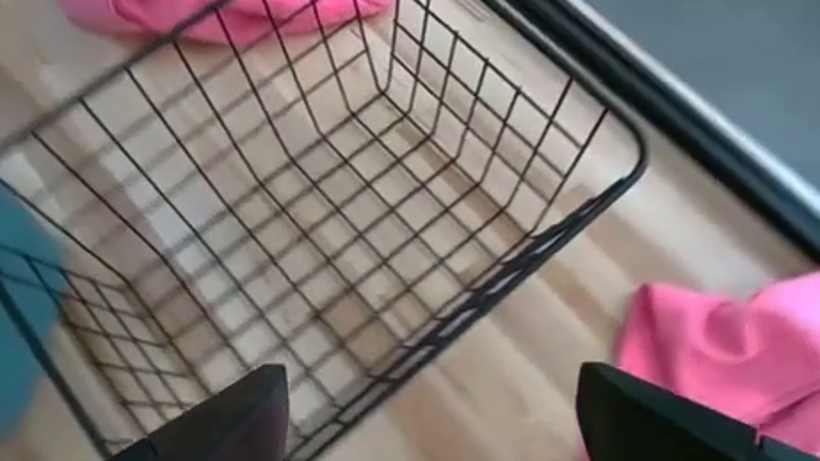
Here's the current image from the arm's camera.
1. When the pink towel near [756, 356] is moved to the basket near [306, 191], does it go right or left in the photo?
left
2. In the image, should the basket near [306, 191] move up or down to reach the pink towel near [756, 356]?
down
